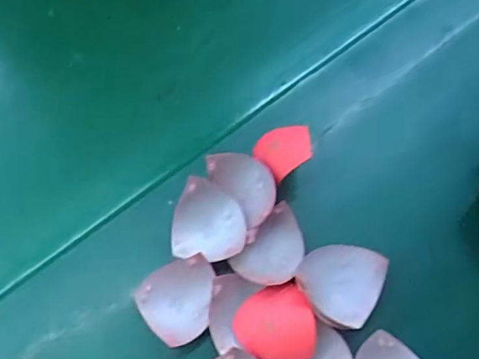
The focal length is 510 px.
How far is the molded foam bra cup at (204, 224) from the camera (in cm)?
37.5
